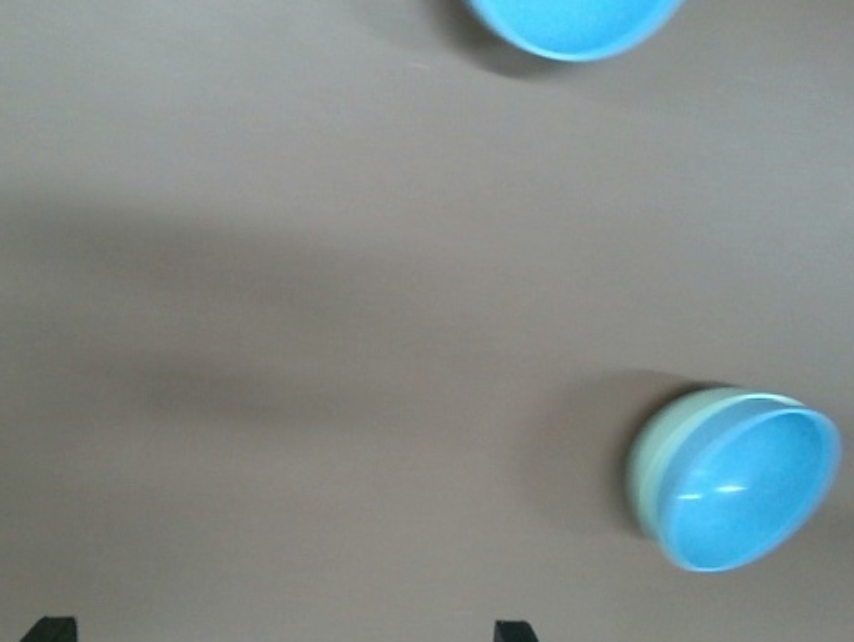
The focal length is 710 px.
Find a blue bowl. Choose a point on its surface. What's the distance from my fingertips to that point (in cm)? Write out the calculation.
Where the fingertips would meet: at (288, 636), depth ≈ 16.4 cm
Blue bowl: at (744, 486), depth ≈ 53.2 cm
Forward = object depth - fingertip depth = 53.2 - 16.4 = 36.8 cm
Right of the fingertips ≈ 32.4 cm
Down from the fingertips ≈ 2.7 cm
Total distance = √(forward² + right² + down²) = √(36.8² + 32.4² + 2.7²) = 49.1 cm
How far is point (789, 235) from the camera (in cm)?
49.1
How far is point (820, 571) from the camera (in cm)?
62.2
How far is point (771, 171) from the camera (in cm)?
47.0
